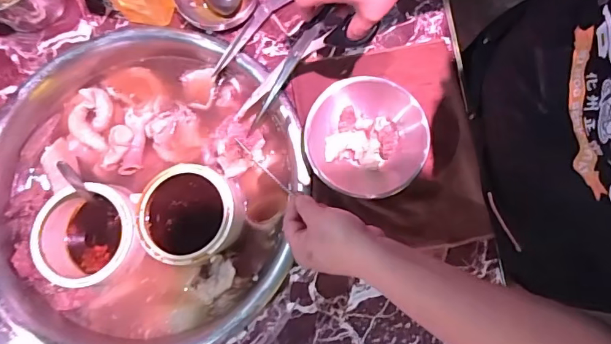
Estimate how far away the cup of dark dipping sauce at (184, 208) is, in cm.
59.4
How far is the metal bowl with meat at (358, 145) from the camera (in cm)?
57.9
